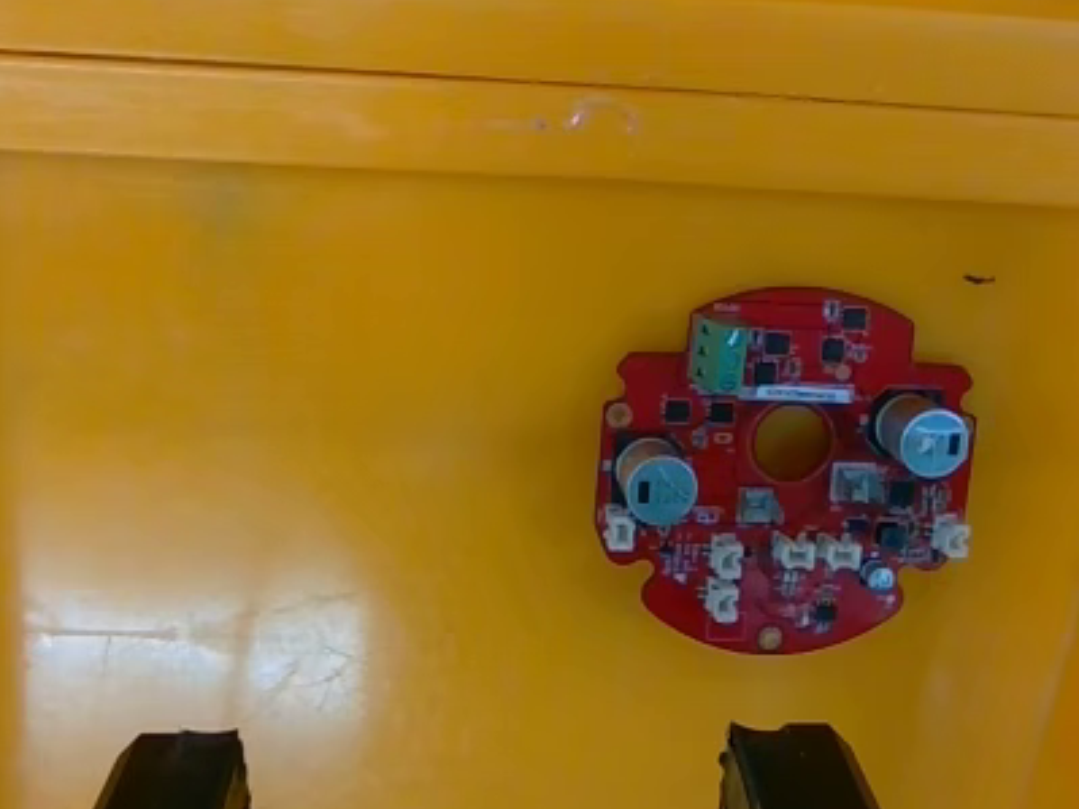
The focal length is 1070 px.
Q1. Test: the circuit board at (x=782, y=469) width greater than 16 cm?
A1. No

